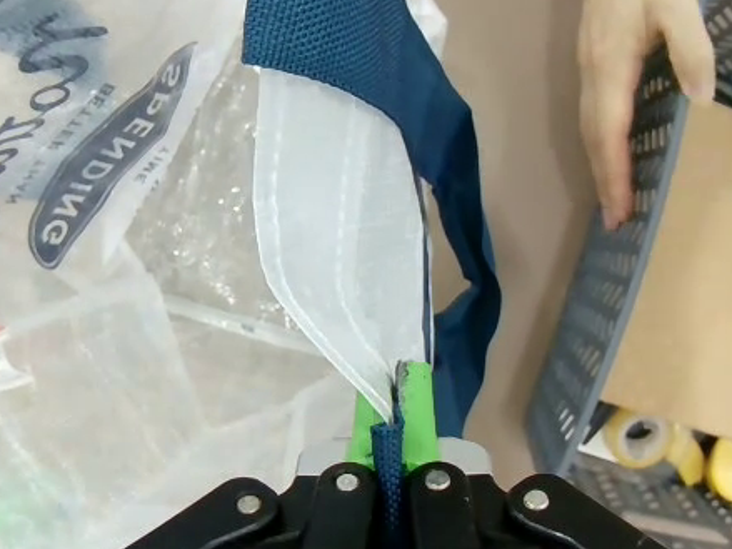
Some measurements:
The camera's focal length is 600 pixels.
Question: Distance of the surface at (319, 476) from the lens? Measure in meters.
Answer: about 0.102 m

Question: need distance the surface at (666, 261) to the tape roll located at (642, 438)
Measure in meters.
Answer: about 0.133 m

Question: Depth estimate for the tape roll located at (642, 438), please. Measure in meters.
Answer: about 0.397 m

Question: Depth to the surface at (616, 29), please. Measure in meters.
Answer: about 0.277 m

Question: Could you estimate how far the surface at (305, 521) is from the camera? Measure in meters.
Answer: about 0.091 m

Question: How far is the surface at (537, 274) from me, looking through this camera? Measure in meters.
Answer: about 0.400 m

